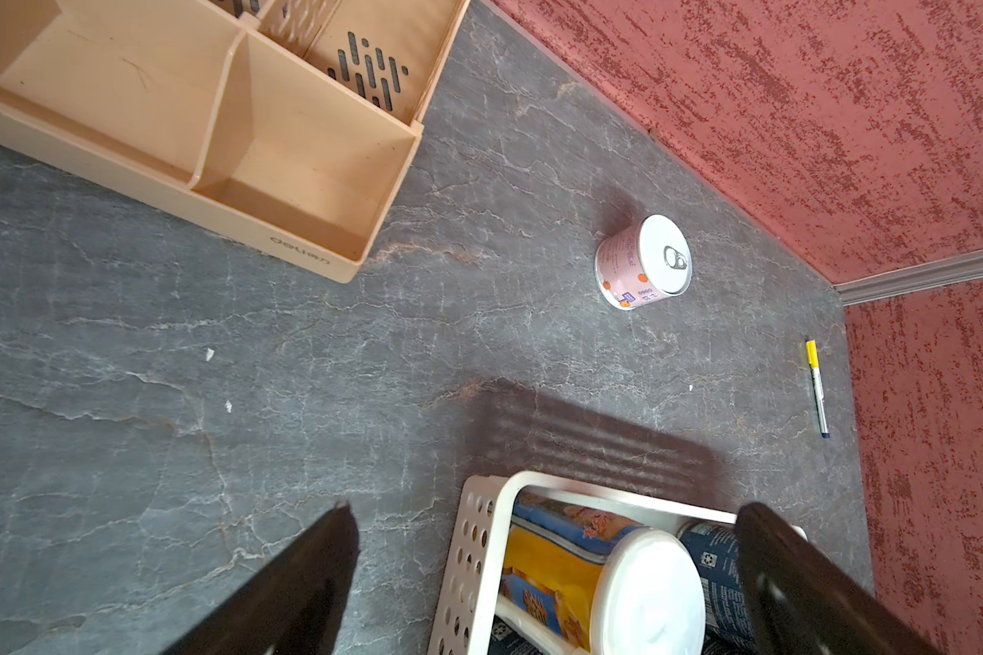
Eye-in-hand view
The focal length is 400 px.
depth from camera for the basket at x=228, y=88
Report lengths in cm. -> 18.2 centimetres
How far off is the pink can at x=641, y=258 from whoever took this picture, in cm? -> 35.7 centimetres
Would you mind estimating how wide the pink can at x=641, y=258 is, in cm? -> 6.7 centimetres
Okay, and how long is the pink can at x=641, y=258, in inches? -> 3.8 inches
